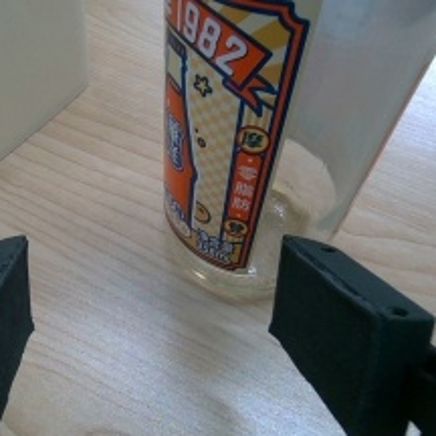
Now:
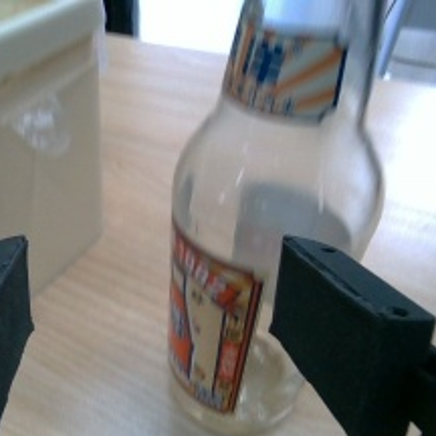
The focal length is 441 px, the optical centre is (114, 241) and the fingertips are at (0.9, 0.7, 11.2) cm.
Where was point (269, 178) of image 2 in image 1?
out of view
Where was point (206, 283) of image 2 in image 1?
[217, 50]
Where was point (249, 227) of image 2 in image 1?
out of view
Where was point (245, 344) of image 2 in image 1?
[269, 155]
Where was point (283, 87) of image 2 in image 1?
out of view
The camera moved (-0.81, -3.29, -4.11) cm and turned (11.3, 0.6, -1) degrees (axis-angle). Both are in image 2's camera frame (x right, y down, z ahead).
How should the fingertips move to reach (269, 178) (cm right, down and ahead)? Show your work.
In image 1: out of view, so can't triangulate
Depth ~ 11.3 cm
Right of the camera = (x - centre x) * depth / focal length = (269 - 114) * 11.3 / 441 = 4.0 cm
Down from the camera = (y - centre y) * depth / focal length = (178 - 241) * 11.3 / 441 = -1.6 cm
Offset = (right, down, depth) - fingertips = (4.0, -1.6, 11.3) - (0.9, 0.7, 11.2) = (3.1, -2.3, 0.1) cm
Is that point where the fingertips would close? no
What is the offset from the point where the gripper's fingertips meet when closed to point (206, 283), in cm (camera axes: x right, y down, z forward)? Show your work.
In image 1: (217, 50)
Lens distortion: small
With the camera's turn undone = (217, 50) rotated by (-11.3, -0.6, 1) degrees = (208, 148)
Disparity in y = 148 - 283 = -135 px
Pixels from centre = 148 - 241 = -93 px
Depth = (focal length * move down - pixels from centre * move ahead) / disparity = (441 * (-3.29) - (-93) * (-4.11)) / (-135) = (-1450.89 - 382.23) / (-135) = -1833.12 / (-135) = 13.6 cm
Right of the camera = (x - centre x) * depth / focal length = (206 - 114) * 13.6 / 441 = 2.8 cm
Down from the camera = (y - centre y) * depth / focal length = (283 - 241) * 13.6 / 441 = 1.3 cm
Offset = (right, down, depth) - fingertips = (2.8, 1.3, 13.6) - (0.9, 0.7, 11.2) = (1.9, 0.6, 2.4) cm
Is that point where the fingertips would close? no
